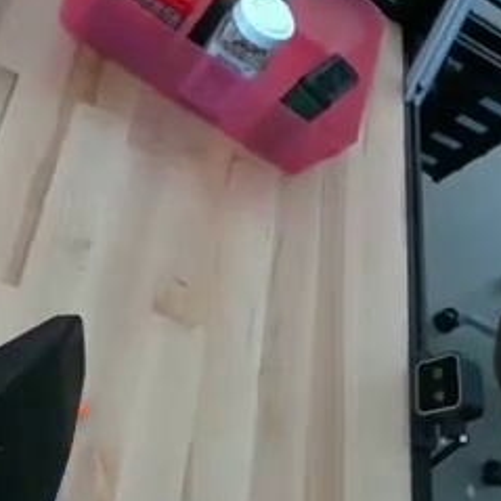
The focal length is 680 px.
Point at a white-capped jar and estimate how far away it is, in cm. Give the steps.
Location: (254, 30)
Edge pixels: (231, 15), (274, 49)
Apparent size = sqrt((274 - 231)^2 + (49 - 15)^2) = 55 px
True size: about 3.8 cm
Distance = focal length * true size / apparent size = 680 * 3.8 / 55 = 47.0 cm
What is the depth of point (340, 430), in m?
0.501
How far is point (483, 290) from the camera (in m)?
1.981
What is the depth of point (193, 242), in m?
0.504
